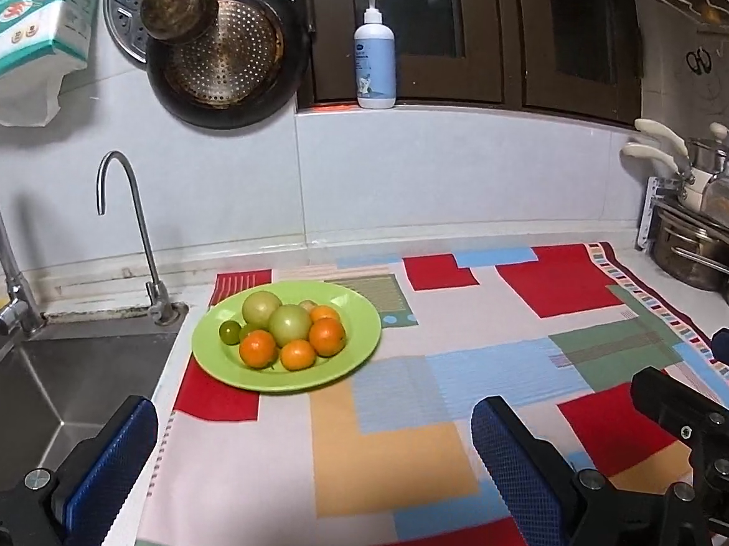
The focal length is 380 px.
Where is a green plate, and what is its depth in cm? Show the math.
Position in the image: (220, 360)
Edge pixels: (191, 339), (380, 334)
Apparent span = √((380 − 191)² + (339 − 334)²) = 189 px
Real span ≈ 21.9 cm
Depth = focal length × real span / apparent span = 380 × 21.9 / 189 = 44.0 cm
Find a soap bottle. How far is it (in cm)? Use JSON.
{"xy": [372, 40], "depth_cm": 46.3}
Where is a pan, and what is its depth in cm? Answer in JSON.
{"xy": [241, 71], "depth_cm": 43.7}
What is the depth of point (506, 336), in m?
0.419
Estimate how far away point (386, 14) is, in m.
0.505
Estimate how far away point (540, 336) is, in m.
0.410
